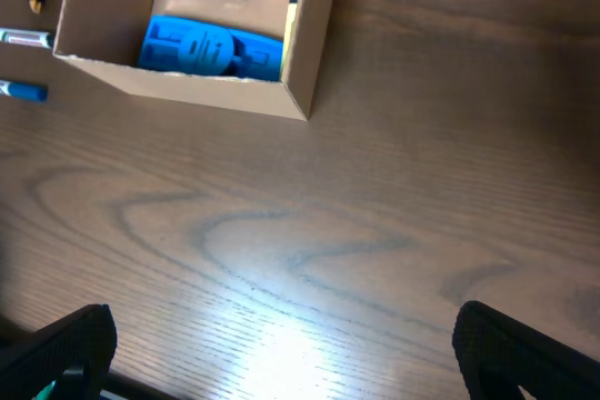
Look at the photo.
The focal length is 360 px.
### How far would the fingers have to move in a straight line to touch the box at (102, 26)?
Roughly 33.2 cm.

